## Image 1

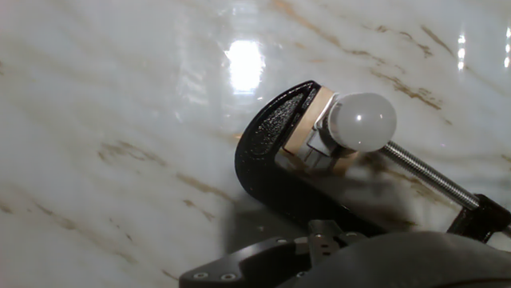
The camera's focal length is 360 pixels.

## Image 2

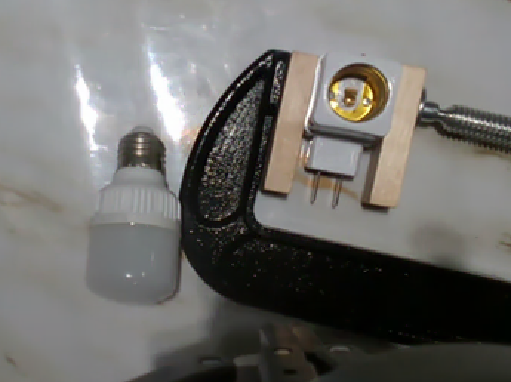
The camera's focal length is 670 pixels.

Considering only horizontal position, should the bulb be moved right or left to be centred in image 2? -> right
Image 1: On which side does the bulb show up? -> right
